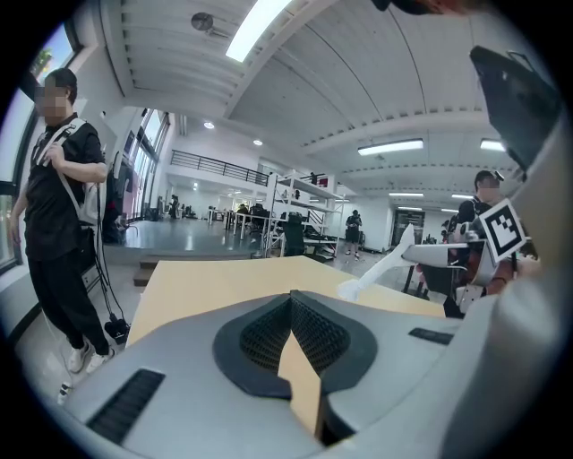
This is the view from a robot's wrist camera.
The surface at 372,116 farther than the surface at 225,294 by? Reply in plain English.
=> 1.11 m behind.
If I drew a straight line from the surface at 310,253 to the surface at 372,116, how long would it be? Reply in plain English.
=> Somewhere around 2.48 m.
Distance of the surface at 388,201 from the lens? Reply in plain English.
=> It's 4.53 m away.
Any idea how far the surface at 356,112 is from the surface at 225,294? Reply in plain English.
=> About 2.63 m.
